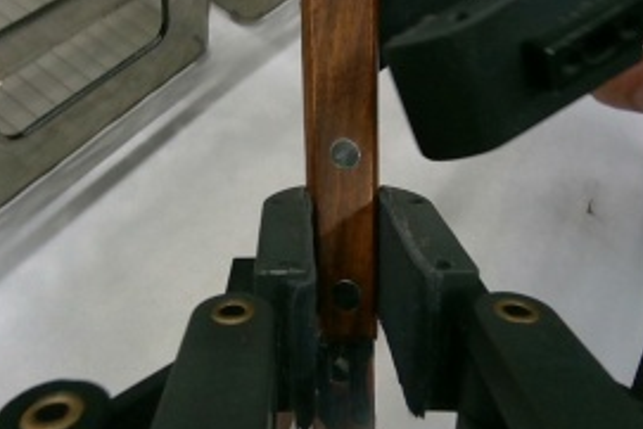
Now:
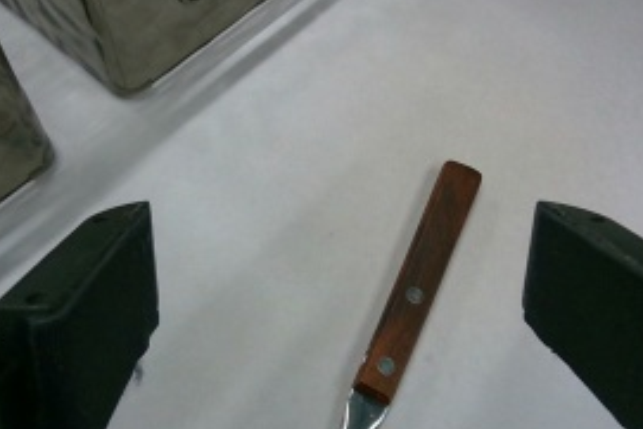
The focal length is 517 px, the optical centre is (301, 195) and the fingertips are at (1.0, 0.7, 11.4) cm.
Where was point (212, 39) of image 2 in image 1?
[59, 162]
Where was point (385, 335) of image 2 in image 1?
out of view
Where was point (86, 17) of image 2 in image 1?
out of view
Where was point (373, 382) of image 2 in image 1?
out of view
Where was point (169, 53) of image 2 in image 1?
out of view
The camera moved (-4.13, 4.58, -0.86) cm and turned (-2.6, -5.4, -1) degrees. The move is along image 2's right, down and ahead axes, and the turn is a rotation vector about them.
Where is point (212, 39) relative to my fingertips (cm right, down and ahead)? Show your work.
In image 1: (59, 162)
Lens distortion: small
Without the rotation = (59, 162) rotated by (2.6, 5.4, 1) degrees = (116, 136)
Disparity in y = 136 - 39 = 97 px
Pixels from centre = 136 - 195 = -59 px
Depth = (focal length · move down - pixels from centre · move ahead) / disparity = (517 · 4.58 - (-59) · (-0.86)) / 97 = (2367.86 - 50.74) / 97 = 2317.12 / 97 = 23.9 cm
Right of the camera = (x - centre x) · depth / focal length = (212 - 301) · 23.9 / 517 = -4.1 cm
Down from the camera = (y - centre y) · depth / focal length = (39 - 195) · 23.9 / 517 = -7.2 cm
Offset = (right, down, depth) - fingertips = (-4.1, -7.2, 23.9) - (1.0, 0.7, 11.4) = (-5.1, -7.9, 12.5) cm
Would the fingertips close on that exact spot? no
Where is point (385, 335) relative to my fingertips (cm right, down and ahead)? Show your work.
In image 1: out of view, so can't triangulate
Depth by eye ≈ 17.2 cm
Right of the camera = (x - centre x) · depth / focal length = (385 - 301) · 17.2 / 517 = 2.8 cm
Down from the camera = (y - centre y) · depth / focal length = (335 - 195) · 17.2 / 517 = 4.7 cm
Offset = (right, down, depth) - fingertips = (2.8, 4.7, 17.2) - (1.0, 0.7, 11.4) = (1.8, 4.0, 5.8) cm
Would the fingertips close on that exact spot? no
